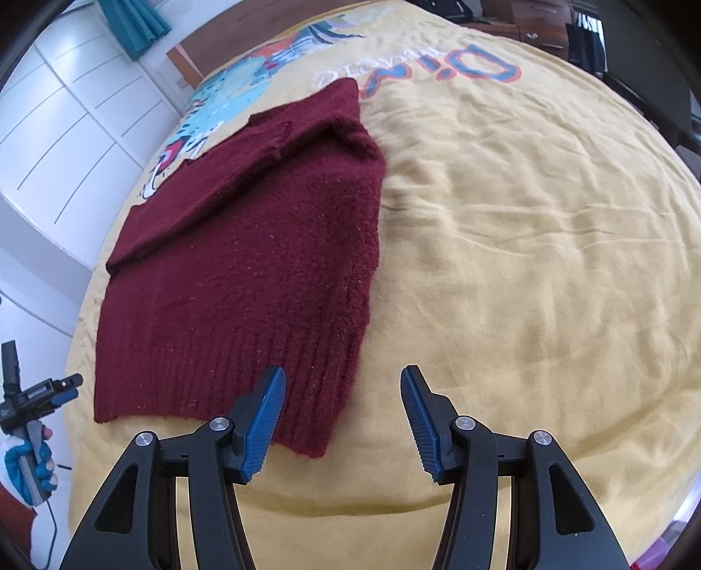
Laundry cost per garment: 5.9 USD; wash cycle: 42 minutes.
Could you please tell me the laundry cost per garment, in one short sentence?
The laundry cost per garment is 5.9 USD.

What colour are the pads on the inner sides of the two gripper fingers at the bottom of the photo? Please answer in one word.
Blue

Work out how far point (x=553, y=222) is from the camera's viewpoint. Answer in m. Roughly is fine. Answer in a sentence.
It's roughly 0.14 meters from the lens.

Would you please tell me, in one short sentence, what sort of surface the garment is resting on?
It is resting on a bed covered with a slightly wrinkled, printed fabric.

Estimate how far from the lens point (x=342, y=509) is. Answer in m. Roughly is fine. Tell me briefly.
Somewhere near 0.12 meters.

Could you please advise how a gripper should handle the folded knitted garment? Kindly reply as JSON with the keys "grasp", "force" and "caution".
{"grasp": "pinch a folded edge through all the layers", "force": "gentle but firm", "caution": "lift slowly so the knit does not snag, stretch or unfold"}

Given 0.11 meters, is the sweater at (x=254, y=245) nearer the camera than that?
No.

